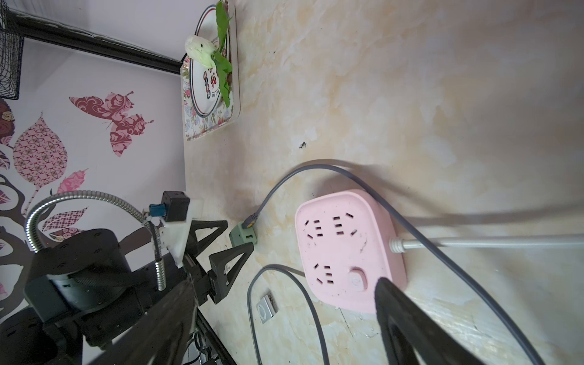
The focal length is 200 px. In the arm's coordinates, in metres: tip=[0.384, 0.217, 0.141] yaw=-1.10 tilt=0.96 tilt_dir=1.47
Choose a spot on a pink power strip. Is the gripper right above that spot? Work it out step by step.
Pink power strip: pixel (345, 231)
Where the gripper would land: (386, 245)
Error right in the picture ~ -0.034 m
Error up in the picture ~ 0.005 m
Picture right, in the arm's axes = (cos(yaw), sin(yaw)) = (cos(-1.10), sin(-1.10)) = (0.454, -0.891)
Picture up, in the arm's axes = (-sin(yaw), cos(yaw)) = (0.891, 0.454)
Move = error right * picture right + error up * picture up = -0.034 * (0.454, -0.891) + 0.005 * (0.891, 0.454) = (-0.011, 0.033) m
Target = tip + move = (0.384, 0.217) + (-0.011, 0.033) = (0.373, 0.250) m
Distance to move = sqrt((-0.011)**2 + 0.033**2) = 0.035 m
Lined up (within 0.02 m)? 0.035 >= 0.02, so no
